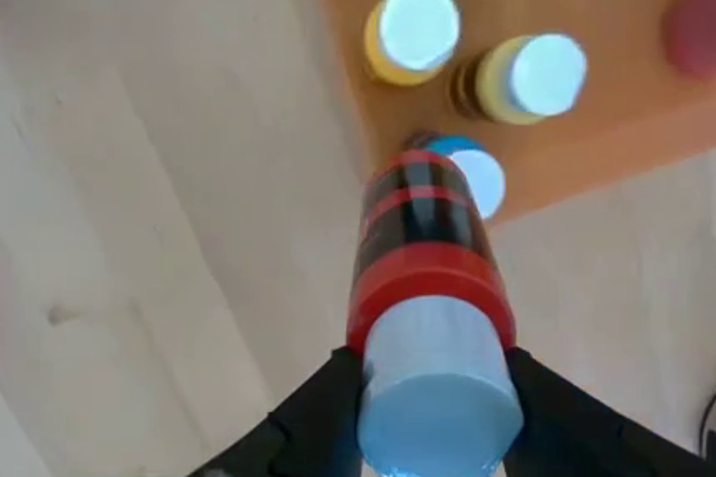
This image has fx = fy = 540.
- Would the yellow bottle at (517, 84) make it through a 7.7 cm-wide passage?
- yep
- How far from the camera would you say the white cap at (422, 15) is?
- 17.8 cm
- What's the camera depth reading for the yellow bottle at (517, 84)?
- 18.9 cm
